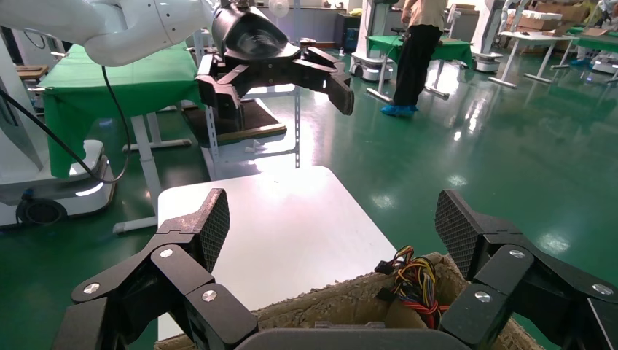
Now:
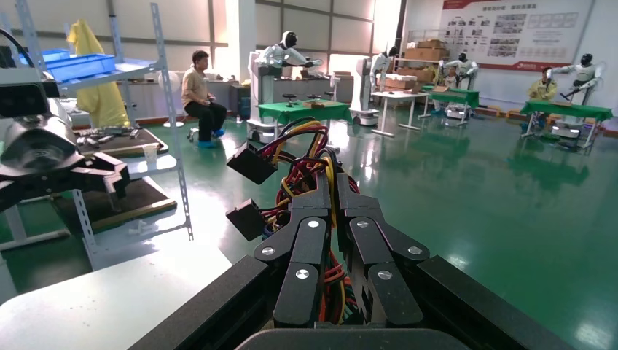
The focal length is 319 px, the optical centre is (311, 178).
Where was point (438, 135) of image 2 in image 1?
[573, 92]
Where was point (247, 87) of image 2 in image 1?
[355, 16]
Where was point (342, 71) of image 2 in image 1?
[465, 4]
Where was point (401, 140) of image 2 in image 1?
[523, 93]
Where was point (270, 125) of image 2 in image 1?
[376, 60]
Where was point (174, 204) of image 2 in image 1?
[284, 129]
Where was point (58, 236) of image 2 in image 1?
[183, 144]
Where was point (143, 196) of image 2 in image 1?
[257, 117]
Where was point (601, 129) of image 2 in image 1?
out of view
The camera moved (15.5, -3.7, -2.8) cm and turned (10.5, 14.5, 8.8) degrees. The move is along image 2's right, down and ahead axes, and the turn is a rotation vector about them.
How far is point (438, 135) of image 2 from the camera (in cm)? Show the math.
In image 1: (573, 92)
Lens distortion: small
Corrected for the turn = (573, 92) rotated by (-10.5, -14.5, -8.8) degrees = (444, 134)
Disparity in x = 444 - 438 = 6 px, too small to triangulate
Depth by eye ≈ 587.7 cm
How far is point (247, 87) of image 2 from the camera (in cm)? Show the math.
In image 1: (355, 16)
Lens distortion: small
Corrected for the turn = (355, 16) rotated by (-10.5, -14.5, -8.8) degrees = (254, 85)
Disparity in x = 254 - 247 = 7 px, too small to triangulate
Depth by eye ≈ 618.1 cm
